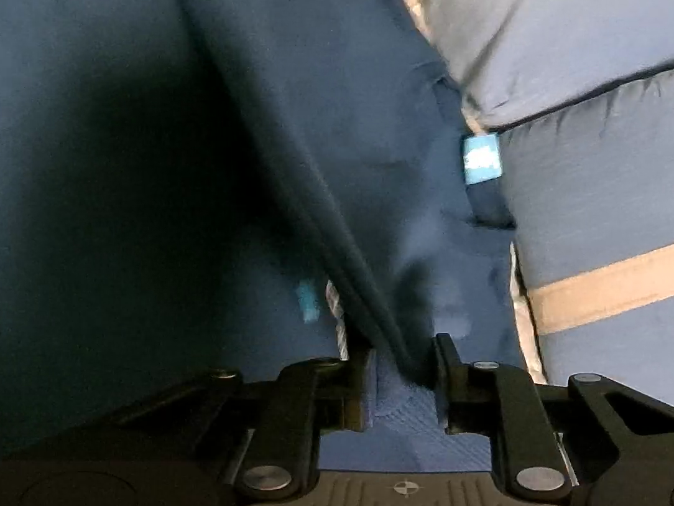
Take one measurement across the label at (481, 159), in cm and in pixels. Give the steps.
Real size ≈ 4.4 cm
Opposite edges: (479, 134), (484, 182)
Size in pixels = √((484 - 479)² + (182 - 134)²) = 48 px
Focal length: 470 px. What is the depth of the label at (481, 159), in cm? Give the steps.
Distance = focal length × real size / size in pixels = 470 × 4.4 / 48 = 43.1 cm
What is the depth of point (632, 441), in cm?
6.2
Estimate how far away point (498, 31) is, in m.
0.441
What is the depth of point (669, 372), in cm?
35.4
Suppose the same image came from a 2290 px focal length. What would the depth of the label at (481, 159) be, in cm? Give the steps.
Distance = focal length × real size / size in pixels = 2290 × 4.4 / 48 = 209.9 cm
